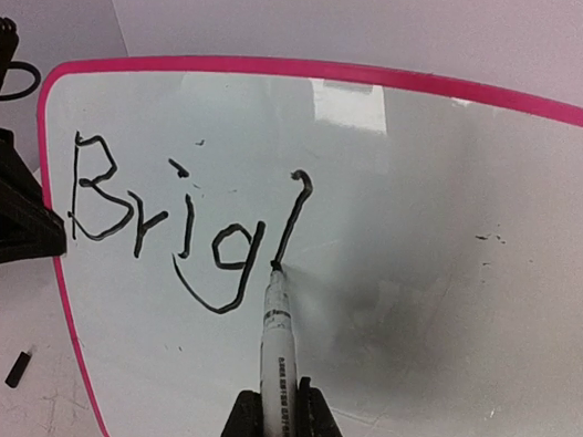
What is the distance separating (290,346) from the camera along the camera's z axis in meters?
0.10

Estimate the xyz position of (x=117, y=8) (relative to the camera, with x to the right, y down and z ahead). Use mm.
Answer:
(-349, -427, 637)

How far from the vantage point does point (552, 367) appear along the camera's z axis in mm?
113

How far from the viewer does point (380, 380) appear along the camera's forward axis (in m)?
0.14

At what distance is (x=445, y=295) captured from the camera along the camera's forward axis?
119mm

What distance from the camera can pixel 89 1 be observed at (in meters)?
0.58

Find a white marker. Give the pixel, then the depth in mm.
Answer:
(276, 335), 103 mm

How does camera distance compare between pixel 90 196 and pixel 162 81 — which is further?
pixel 90 196

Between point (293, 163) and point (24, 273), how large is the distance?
0.46 metres

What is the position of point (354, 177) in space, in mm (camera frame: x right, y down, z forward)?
(20, -13, 117)

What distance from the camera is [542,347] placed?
113 millimetres

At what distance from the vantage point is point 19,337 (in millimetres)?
343

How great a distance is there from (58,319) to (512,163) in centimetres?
43.6

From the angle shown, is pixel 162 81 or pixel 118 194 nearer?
pixel 162 81

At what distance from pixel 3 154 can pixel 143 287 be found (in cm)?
12.2

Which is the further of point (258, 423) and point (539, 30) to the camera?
point (539, 30)

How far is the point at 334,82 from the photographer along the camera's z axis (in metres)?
0.11

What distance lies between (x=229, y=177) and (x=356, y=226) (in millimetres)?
47
